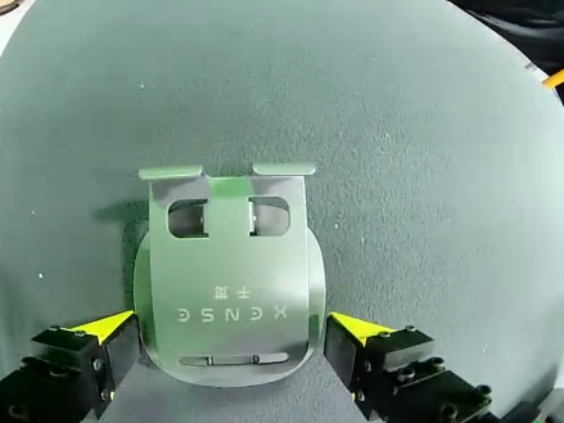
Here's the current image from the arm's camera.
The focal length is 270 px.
From the camera, how far is the stand located at (225, 284) (inches)? Number only.

3.6

I want to know how far the point at (382, 286) is from the point at (282, 246). Answer in inches. Number only.

2.4

i need the depth for the point at (85, 284)
Answer in inches. Number only.

3.8

